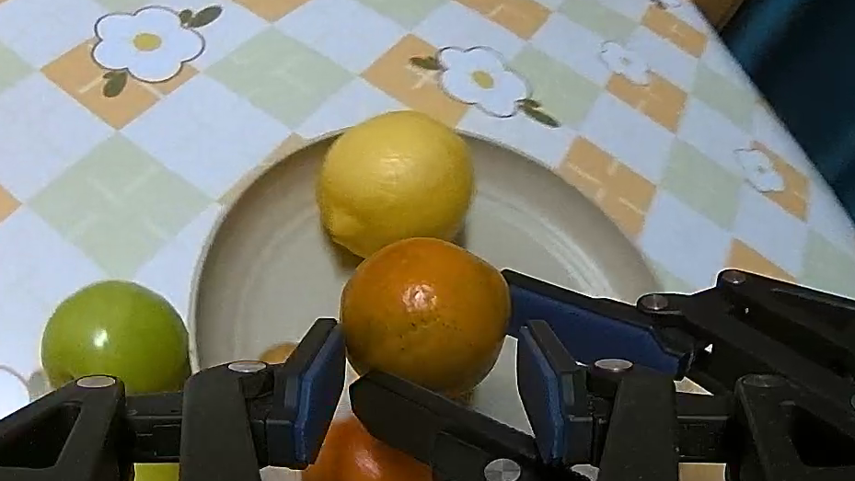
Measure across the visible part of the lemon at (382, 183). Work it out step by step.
True size ≈ 6.0 cm
Endpoints: (317, 197), (473, 165)
Size in pixels = √((473 − 317)² + (197 − 165)²) = 159 px
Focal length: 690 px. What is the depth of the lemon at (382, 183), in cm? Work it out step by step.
Distance = focal length × true size ÷ size in pixels = 690 × 6.0 ÷ 159 = 26.0 cm
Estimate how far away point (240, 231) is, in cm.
24.5
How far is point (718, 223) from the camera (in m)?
0.376
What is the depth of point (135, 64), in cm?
30.4
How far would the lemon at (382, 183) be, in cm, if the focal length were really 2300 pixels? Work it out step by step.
Distance = focal length × true size ÷ size in pixels = 2300 × 6.0 ÷ 159 = 86.8 cm
